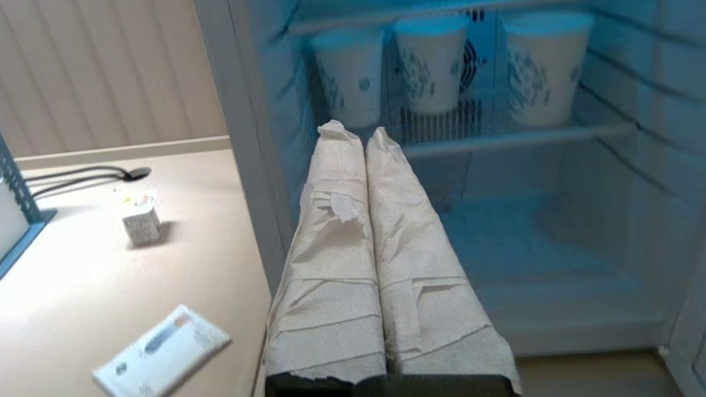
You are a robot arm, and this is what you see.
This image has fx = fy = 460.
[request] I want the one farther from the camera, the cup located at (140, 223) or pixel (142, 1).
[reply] pixel (142, 1)
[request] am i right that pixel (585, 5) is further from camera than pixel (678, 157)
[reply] yes
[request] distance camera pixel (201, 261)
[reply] 657 millimetres
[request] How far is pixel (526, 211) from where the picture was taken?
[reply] 582 millimetres
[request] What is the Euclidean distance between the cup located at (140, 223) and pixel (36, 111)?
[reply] 493 millimetres
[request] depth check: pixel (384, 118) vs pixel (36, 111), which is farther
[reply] pixel (36, 111)
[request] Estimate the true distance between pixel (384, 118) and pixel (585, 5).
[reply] 220 millimetres
